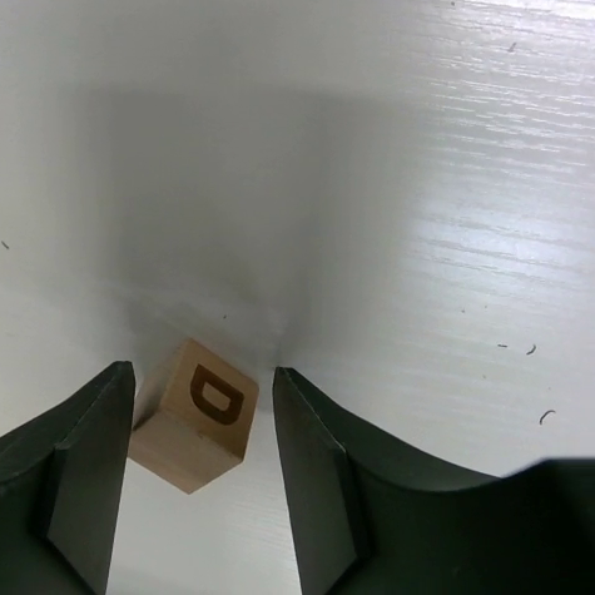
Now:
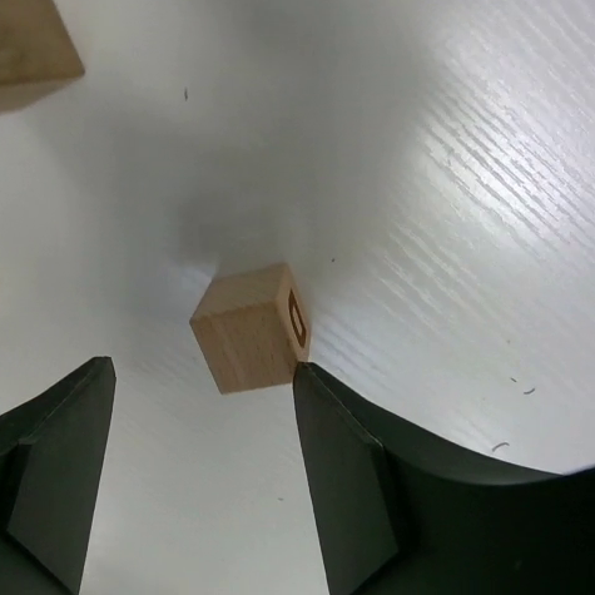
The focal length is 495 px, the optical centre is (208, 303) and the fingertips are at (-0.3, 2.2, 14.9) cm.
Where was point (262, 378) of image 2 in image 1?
[207, 471]
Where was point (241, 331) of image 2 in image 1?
[156, 439]
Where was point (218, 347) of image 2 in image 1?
[154, 461]
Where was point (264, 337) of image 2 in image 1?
[178, 437]
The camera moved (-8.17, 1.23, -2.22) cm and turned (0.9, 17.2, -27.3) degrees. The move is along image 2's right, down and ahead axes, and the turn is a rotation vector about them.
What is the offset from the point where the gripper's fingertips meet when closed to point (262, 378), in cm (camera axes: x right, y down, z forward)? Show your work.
Same point in image 1: (207, 471)
Lens distortion: small
With the camera's turn undone = (207, 471) rotated by (-0.9, -17.2, 27.3) degrees = (-28, 434)
Shift in x = -28 - 262 = -290 px
Pixels from centre = -28 - 208 = -236 px
Depth = (focal length * move right - pixels from centre * move ahead) / shift = (495 * (-8.17) - (-236) * (-2.22)) / (-290) = (-4044.15 - 523.92) / (-290) = -4568.07 / (-290) = 15.8 cm
Right of the camera = (x - centre x) * depth / focal length = (262 - 208) * 15.8 / 495 = 1.7 cm
Down from the camera = (y - centre y) * depth / focal length = (378 - 303) * 15.8 / 495 = 2.4 cm
Offset = (right, down, depth) - fingertips = (1.7, 2.4, 15.8) - (-0.3, 2.2, 14.9) = (2.0, 0.2, 0.9) cm
Would the fingertips close on that exact spot? maybe
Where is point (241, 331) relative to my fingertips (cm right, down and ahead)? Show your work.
Same point in image 1: (156, 439)
Lens distortion: small
With the camera's turn undone = (156, 439) rotated by (-0.9, -17.2, 27.3) degrees = (-66, 381)
Shift in x = -66 - 241 = -307 px
Pixels from centre = -66 - 208 = -274 px
Depth = (focal length * move right - pixels from centre * move ahead) / shift = (495 * (-8.17) - (-274) * (-2.22)) / (-307) = (-4044.15 - 608.28) / (-307) = -4652.43 / (-307) = 15.2 cm
Right of the camera = (x - centre x) * depth / focal length = (241 - 208) * 15.2 / 495 = 1.0 cm
Down from the camera = (y - centre y) * depth / focal length = (331 - 303) * 15.2 / 495 = 0.9 cm
Offset = (right, down, depth) - fingertips = (1.0, 0.9, 15.2) - (-0.3, 2.2, 14.9) = (1.3, -1.3, 0.3) cm
Would the fingertips close on that exact spot? maybe
